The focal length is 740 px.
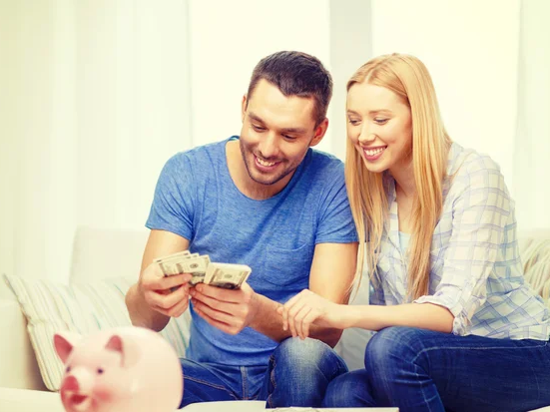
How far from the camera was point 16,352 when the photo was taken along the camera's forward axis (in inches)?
79.7

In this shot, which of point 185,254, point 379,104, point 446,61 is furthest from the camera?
point 446,61

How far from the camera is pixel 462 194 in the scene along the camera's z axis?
5.91 ft

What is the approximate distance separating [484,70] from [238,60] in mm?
1145

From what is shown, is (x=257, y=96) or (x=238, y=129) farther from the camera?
(x=238, y=129)

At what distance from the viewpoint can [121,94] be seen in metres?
3.69

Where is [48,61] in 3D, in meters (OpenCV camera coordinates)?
(-1.15, -0.74, 3.77)

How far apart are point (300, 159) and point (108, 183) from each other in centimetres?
191

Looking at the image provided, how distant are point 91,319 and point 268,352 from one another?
1.71ft

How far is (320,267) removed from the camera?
201 centimetres

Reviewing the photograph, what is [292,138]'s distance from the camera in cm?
203

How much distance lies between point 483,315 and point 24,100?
2.78 metres

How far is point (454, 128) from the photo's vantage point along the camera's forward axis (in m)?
3.43

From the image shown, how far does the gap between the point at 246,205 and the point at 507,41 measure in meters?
1.89

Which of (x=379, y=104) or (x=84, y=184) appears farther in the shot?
(x=84, y=184)

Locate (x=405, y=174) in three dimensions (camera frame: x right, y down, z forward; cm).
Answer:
(34, -8, 196)

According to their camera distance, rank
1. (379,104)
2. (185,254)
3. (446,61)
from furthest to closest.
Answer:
(446,61) → (379,104) → (185,254)

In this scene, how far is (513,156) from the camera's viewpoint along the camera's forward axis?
3.41 metres

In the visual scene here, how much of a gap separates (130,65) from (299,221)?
192 centimetres

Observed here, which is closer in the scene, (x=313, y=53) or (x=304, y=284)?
(x=304, y=284)

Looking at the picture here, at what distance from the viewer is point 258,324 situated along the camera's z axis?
73.3 inches

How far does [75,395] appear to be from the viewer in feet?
3.70

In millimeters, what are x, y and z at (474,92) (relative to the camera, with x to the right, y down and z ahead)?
(915, -522, 3420)
